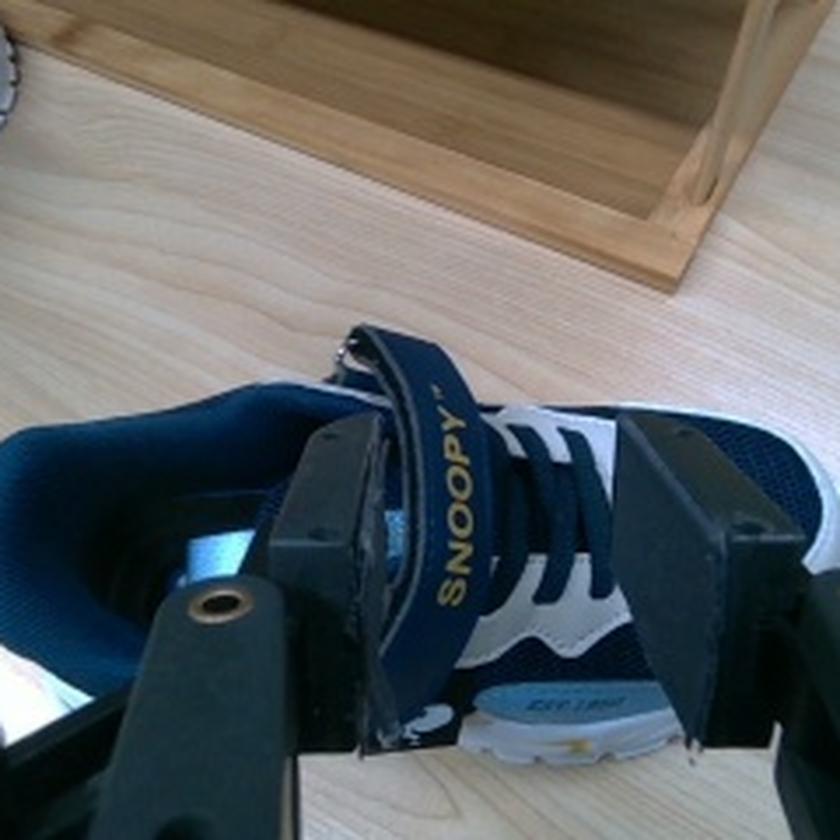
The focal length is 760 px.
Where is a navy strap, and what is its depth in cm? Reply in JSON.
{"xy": [439, 600], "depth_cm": 14.5}
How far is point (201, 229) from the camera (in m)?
0.31
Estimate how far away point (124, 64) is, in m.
0.36
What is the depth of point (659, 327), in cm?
27.2
